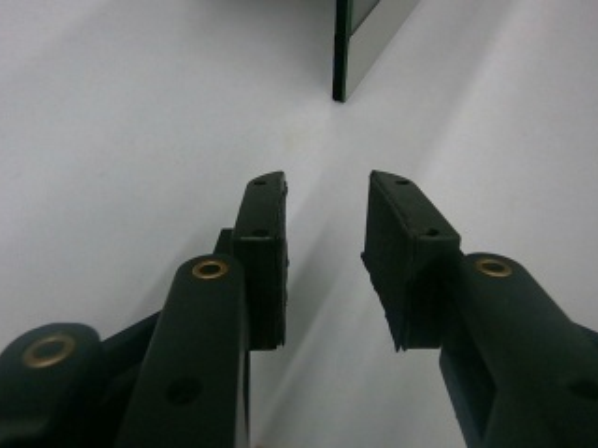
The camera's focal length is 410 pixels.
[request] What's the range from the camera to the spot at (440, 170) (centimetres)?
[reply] 15.3 cm.
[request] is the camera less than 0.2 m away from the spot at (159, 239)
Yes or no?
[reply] yes
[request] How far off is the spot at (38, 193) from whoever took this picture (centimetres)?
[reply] 12.8 cm, roughly.
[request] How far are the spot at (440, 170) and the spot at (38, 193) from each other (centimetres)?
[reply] I'd say 13.9 cm.
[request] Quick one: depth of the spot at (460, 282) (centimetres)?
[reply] The camera is 7.3 cm from the spot at (460, 282).
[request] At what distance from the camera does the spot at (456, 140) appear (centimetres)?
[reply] 16.0 cm from the camera.
